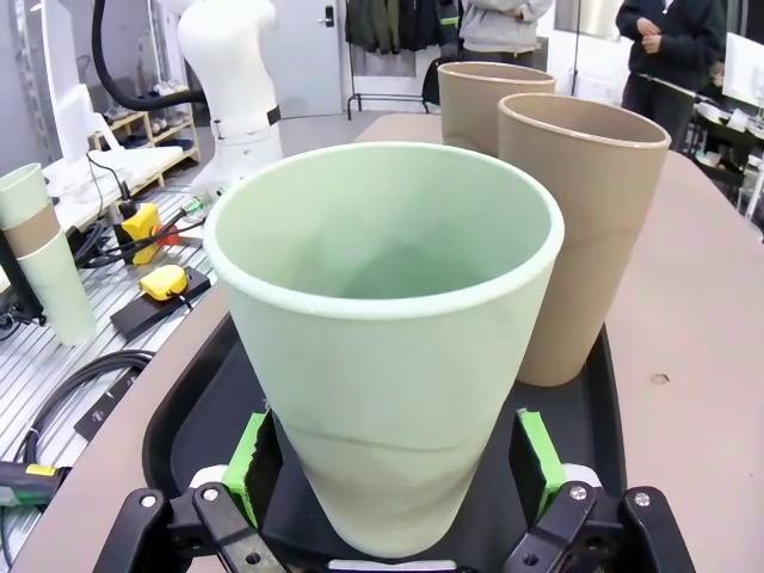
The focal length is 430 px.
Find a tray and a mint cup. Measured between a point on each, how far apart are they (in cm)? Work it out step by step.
Tray: pixel (195, 430), depth ≈ 23.3 cm
Mint cup: pixel (383, 269), depth ≈ 15.9 cm
Offset in the image plane ≈ 14.3 cm
Depth offset = 23.3 - 15.9 = 7.4 cm
Distance = √(offset in the image plane² + depth offset²) = √(14.3² + 7.4²) = 16.1 cm
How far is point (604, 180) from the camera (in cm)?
15.6
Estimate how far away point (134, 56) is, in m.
2.801
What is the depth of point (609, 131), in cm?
20.5
